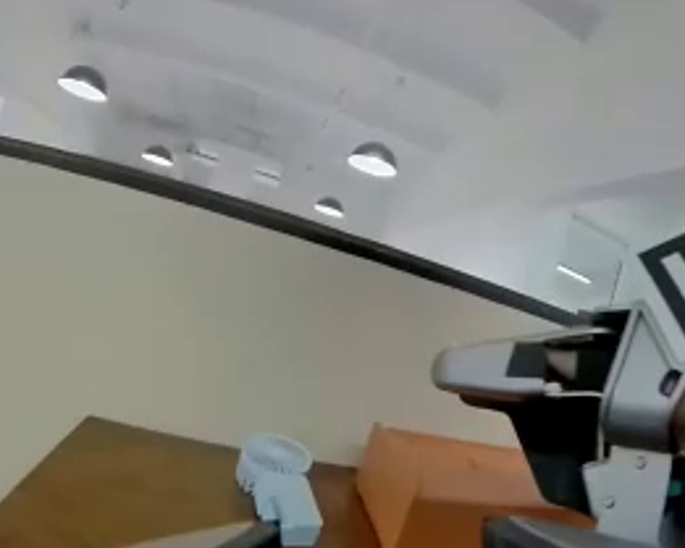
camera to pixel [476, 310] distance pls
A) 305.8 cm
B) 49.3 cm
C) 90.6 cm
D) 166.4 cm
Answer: B)
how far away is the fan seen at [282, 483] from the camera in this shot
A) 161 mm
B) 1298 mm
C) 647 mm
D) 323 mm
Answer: D)
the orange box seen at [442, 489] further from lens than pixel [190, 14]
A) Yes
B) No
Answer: B)
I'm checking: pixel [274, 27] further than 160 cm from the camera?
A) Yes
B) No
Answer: A)
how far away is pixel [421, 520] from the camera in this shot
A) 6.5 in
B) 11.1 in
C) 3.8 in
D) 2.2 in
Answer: B)
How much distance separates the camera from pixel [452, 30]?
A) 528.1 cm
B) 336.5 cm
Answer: B)
